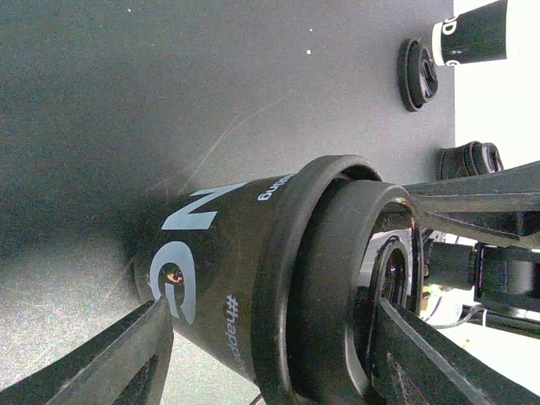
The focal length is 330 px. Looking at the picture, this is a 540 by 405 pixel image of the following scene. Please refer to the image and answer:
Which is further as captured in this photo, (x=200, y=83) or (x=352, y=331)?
(x=200, y=83)

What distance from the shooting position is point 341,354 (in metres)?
0.075

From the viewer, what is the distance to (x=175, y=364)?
0.557ft

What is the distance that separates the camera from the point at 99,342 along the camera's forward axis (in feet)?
0.216

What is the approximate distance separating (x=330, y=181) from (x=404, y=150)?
365mm

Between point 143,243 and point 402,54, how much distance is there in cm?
38.9

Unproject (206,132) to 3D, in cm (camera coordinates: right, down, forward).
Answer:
(-3.5, -3.9, 17.8)

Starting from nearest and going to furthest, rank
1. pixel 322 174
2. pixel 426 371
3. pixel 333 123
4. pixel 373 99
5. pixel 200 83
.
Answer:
pixel 426 371 → pixel 322 174 → pixel 200 83 → pixel 333 123 → pixel 373 99

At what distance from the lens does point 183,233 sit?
11.4 cm

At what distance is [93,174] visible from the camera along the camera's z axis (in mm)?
135

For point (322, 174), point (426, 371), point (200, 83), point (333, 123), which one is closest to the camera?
point (426, 371)

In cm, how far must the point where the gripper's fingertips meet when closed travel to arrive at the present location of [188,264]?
3.2

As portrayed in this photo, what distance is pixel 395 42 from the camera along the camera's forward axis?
383 millimetres

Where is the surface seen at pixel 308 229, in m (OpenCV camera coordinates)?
(0.009, 0.006, 0.085)

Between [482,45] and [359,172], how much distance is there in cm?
48.8

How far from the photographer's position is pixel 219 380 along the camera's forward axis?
0.636ft

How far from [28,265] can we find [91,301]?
0.029 m

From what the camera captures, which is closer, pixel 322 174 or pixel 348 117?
pixel 322 174

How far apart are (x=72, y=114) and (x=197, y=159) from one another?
62 mm

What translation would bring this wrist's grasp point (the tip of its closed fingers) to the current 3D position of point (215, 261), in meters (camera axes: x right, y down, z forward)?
(-0.017, -0.017, 0.000)

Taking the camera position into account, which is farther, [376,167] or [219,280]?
[376,167]

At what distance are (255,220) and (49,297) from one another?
0.300ft

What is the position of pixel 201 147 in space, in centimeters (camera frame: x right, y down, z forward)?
(-3.7, -3.1, 17.6)

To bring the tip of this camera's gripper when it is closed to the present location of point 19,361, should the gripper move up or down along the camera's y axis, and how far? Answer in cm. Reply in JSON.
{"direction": "down", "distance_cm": 2.4}

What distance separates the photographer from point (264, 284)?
78mm

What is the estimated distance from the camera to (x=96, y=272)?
13.8 cm

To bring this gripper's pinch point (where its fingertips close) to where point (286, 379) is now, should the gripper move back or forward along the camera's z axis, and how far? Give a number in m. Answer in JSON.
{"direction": "back", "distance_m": 0.018}
